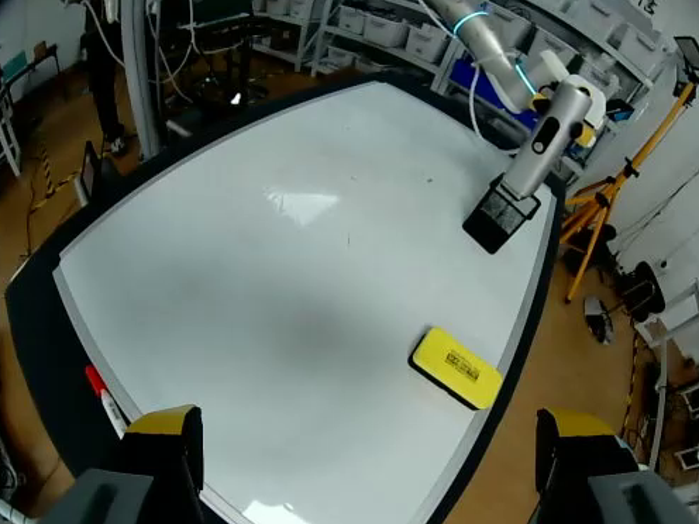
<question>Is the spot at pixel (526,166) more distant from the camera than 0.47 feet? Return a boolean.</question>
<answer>true</answer>
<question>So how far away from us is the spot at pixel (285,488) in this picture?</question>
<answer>0.7 feet</answer>
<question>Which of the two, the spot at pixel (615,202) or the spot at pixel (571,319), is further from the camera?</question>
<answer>the spot at pixel (615,202)</answer>
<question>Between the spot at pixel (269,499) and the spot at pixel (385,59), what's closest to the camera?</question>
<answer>the spot at pixel (269,499)</answer>
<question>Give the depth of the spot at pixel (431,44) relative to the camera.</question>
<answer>5.3 feet</answer>
